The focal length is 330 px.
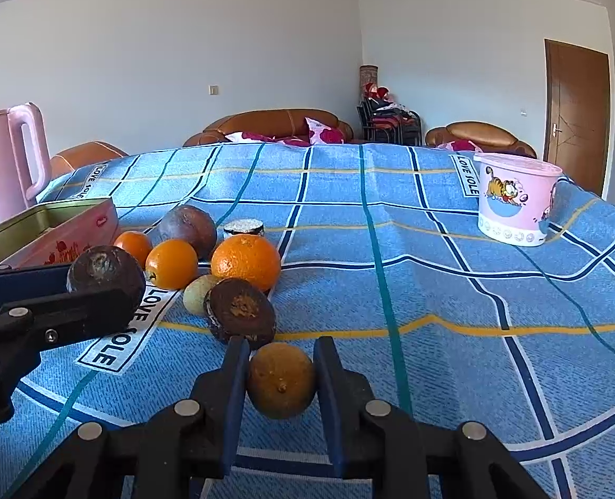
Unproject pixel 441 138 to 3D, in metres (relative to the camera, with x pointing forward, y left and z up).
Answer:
(3.410, -1.584, 1.302)

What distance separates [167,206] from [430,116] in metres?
4.21

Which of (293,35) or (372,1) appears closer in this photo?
(293,35)

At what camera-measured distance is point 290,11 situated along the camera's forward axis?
2.95 meters

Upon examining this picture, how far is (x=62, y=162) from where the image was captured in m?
1.09

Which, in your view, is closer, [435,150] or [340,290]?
[340,290]

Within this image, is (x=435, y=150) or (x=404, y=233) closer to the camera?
(x=404, y=233)

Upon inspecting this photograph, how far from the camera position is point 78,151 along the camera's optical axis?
1.14 m

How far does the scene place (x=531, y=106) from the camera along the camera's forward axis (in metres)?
2.93

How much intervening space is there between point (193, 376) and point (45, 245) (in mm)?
182

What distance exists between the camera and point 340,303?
197 mm

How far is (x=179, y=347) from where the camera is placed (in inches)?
6.43

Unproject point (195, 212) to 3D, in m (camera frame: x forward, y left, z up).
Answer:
(0.248, 0.090, 0.030)

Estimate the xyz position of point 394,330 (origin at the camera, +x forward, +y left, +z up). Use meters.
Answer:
(0.169, -0.048, -0.044)

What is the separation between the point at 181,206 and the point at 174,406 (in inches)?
8.07

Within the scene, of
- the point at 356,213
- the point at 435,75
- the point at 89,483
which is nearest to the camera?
the point at 89,483

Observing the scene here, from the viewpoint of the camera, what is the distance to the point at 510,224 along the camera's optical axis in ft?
0.93

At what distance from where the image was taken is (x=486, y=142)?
3099mm

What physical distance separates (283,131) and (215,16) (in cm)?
134.7

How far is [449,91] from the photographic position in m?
3.52

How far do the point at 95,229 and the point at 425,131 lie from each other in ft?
14.03

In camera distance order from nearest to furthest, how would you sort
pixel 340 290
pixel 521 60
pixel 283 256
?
pixel 340 290
pixel 283 256
pixel 521 60

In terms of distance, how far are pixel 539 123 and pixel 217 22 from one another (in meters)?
3.69
